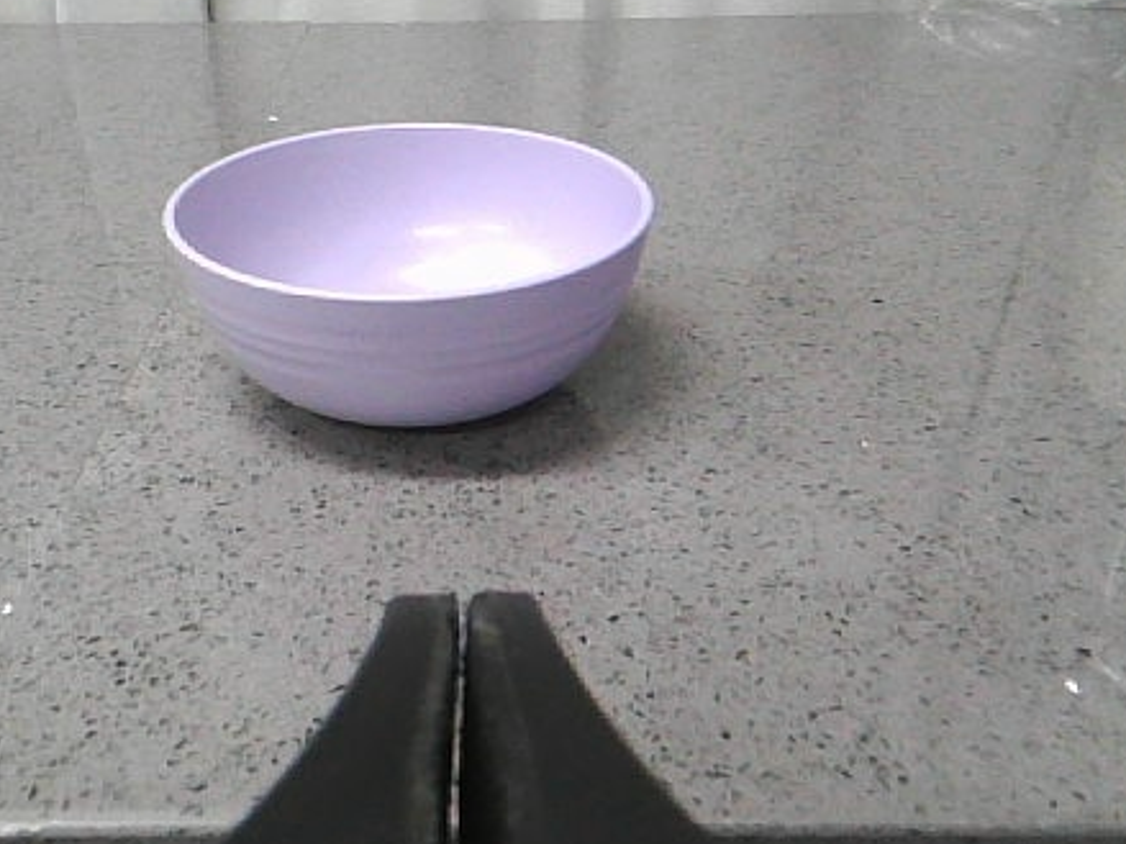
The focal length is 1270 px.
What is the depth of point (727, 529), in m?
0.314
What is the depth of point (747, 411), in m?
0.366
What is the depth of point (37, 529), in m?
0.319
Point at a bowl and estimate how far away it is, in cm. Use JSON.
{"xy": [401, 275], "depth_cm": 41.0}
